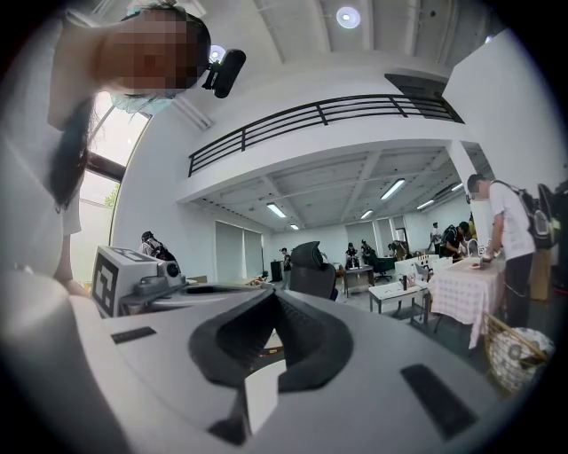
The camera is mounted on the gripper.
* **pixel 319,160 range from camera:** 7.4 ft
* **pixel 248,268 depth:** 16.7 ft
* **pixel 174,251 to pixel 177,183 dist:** 5.0 ft
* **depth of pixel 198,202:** 10.1 ft
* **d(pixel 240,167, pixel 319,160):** 4.5 ft
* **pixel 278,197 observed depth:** 10.6 ft
